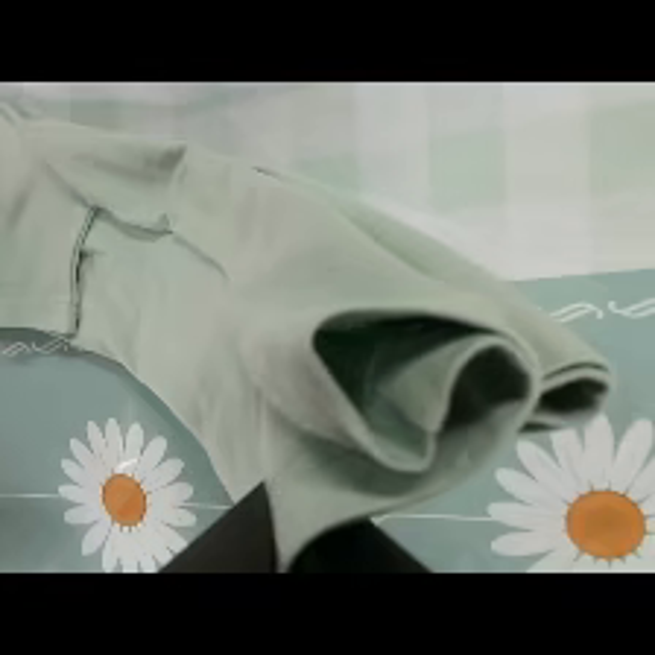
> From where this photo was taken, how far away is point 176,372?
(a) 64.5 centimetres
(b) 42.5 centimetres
(b) 42.5 centimetres
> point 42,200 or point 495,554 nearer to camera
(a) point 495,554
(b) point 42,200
(a) point 495,554
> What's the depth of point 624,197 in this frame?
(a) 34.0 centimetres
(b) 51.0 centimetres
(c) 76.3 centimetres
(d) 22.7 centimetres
(a) 34.0 centimetres
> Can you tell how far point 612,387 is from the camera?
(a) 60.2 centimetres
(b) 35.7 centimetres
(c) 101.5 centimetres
(b) 35.7 centimetres
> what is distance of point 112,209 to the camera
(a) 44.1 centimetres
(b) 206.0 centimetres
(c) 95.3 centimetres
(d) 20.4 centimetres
(a) 44.1 centimetres
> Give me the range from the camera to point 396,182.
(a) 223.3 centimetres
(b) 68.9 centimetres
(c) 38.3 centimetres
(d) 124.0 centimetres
(c) 38.3 centimetres
